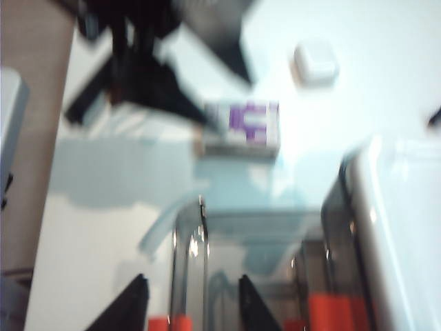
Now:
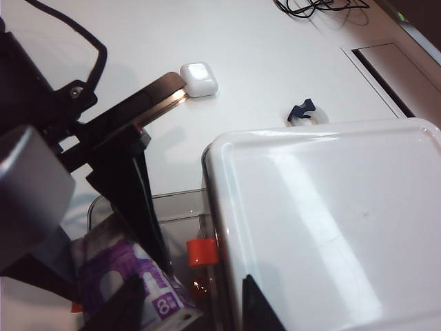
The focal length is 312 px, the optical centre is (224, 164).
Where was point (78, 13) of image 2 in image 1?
out of view
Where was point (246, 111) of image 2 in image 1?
[372, 103]
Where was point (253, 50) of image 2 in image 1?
[385, 30]
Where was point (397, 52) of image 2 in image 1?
out of view
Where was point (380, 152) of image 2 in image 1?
out of view
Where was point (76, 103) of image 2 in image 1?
moved
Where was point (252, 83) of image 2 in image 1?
[382, 69]
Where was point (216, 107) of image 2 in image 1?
[333, 95]
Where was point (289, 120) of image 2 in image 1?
[430, 120]
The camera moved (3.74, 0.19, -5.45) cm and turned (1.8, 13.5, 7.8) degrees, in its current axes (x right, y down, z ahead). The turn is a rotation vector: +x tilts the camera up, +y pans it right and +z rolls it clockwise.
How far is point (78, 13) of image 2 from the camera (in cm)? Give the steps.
Match in image 1: out of view, so can't triangulate
Depth ~ 49.5 cm
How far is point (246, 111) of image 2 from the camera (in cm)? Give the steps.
Match in image 1: (372, 103)
Lens distortion: small
With the camera's turn undone = (372, 103) rotated by (-1.8, -13.5, -7.8) degrees = (281, 104)
Disparity in x = 281 - 246 = 35 px
Pixels from centre = 281 - 224 = 57 px
Depth = (focal length * move right - pixels from centre * move ahead) / disparity = (312 * 3.74 - 57 * (-5.45)) / 35 = (1166.88 - (-310.65)) / 35 = 1477.53 / 35 = 42.2 cm
